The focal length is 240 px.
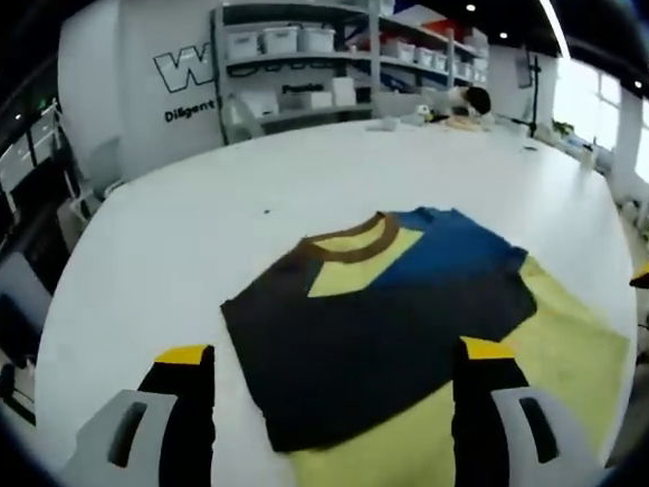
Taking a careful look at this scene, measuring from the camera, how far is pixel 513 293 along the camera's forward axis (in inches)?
7.70

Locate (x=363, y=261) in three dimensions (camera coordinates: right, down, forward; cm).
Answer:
(4.3, 2.0, 25.7)

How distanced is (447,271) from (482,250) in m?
0.071

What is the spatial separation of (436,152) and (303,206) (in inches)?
18.23

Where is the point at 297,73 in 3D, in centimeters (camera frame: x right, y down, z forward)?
(-31.2, -188.8, 213.7)

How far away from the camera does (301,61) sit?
2.067 meters

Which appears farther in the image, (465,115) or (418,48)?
(418,48)

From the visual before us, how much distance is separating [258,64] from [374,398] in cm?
271.2

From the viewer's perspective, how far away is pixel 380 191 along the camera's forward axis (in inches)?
15.70

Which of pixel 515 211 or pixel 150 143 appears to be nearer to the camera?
pixel 515 211

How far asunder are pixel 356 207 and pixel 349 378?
0.257 metres

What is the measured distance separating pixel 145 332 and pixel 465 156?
79.1 cm

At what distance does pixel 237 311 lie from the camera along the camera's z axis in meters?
0.212

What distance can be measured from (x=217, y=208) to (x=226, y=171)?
0.205m

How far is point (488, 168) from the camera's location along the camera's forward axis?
50.5 cm

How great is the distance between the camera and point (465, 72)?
251.6cm

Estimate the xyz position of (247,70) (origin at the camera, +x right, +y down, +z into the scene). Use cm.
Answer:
(-80.6, -175.5, 186.6)

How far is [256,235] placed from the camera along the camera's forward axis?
1.041ft

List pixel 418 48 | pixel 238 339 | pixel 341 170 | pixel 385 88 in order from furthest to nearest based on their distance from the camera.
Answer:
pixel 385 88 → pixel 418 48 → pixel 341 170 → pixel 238 339

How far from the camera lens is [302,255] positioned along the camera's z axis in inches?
10.69

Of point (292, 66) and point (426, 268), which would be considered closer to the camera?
point (426, 268)

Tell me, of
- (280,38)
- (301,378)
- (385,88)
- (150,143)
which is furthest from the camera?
(385,88)

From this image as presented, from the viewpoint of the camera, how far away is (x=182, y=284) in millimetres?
246
